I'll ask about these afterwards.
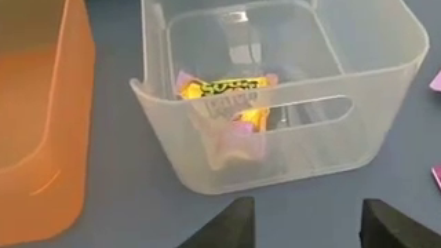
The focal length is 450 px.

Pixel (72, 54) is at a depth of 27 centimeters.
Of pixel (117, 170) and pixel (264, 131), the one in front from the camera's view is pixel (264, 131).
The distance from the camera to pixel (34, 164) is 20 centimeters.
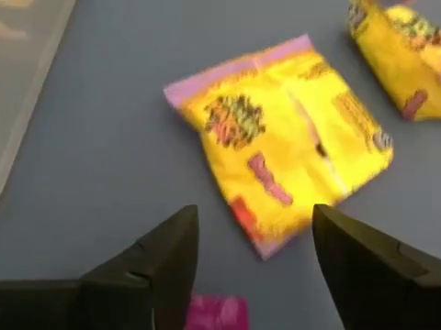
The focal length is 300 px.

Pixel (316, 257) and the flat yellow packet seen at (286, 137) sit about 5 centimeters from each other.
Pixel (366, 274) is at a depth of 7 centimeters.
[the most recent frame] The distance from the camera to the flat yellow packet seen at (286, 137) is 12 centimeters.
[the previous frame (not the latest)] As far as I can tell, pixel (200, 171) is 23 centimeters from the camera.
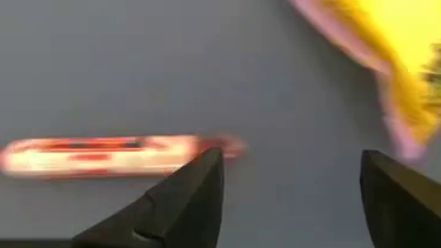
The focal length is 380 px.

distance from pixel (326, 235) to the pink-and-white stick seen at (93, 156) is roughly 8 centimeters
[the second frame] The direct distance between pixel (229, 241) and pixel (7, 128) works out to 10 centimeters.
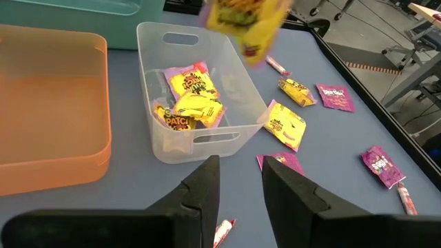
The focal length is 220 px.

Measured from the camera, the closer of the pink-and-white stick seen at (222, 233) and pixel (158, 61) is the pink-and-white stick seen at (222, 233).
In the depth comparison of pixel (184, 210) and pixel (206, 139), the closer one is pixel (184, 210).
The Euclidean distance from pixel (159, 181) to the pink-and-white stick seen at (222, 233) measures 9 centimeters.
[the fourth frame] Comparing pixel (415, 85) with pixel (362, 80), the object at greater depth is pixel (362, 80).
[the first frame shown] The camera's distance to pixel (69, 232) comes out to 25 centimeters.
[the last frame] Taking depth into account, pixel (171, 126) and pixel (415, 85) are 259 centimeters apart.
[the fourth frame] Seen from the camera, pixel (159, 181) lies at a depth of 26 centimeters.
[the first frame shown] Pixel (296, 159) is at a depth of 23 centimeters.
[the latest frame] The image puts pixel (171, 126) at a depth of 30 centimeters.
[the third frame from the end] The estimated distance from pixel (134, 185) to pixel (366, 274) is 8 centimeters.
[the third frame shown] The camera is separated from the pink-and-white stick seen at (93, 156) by 13 centimeters.
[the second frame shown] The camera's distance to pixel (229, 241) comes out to 11 centimeters.
